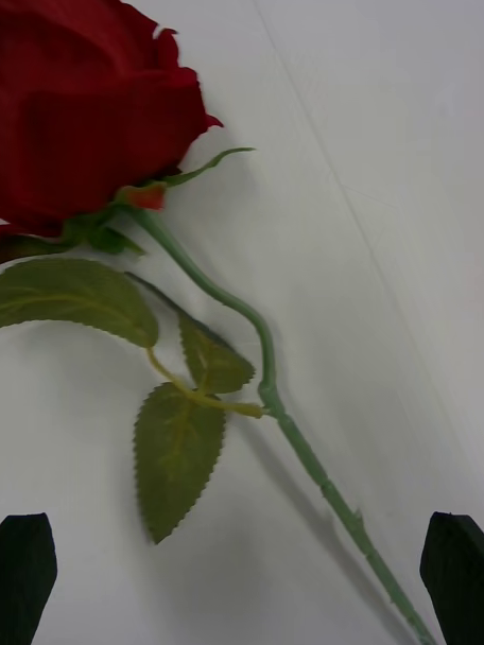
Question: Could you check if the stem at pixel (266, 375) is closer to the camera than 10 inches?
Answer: yes

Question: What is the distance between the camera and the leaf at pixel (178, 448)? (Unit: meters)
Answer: From the viewpoint of this photo, the leaf at pixel (178, 448) is 0.153 meters away.

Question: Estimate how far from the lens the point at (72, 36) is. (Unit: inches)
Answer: In camera coordinates, the point at (72, 36) has a depth of 3.6 inches.

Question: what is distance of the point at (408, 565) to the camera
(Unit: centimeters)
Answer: Looking through the camera, the point at (408, 565) is about 17.5 centimeters away.

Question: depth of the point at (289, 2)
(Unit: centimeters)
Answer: Relative to the camera, the point at (289, 2) sits at a depth of 18.1 centimeters.

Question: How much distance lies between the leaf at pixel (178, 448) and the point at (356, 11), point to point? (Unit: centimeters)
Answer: Measured point to point, the leaf at pixel (178, 448) and the point at (356, 11) are 20.8 centimeters apart.

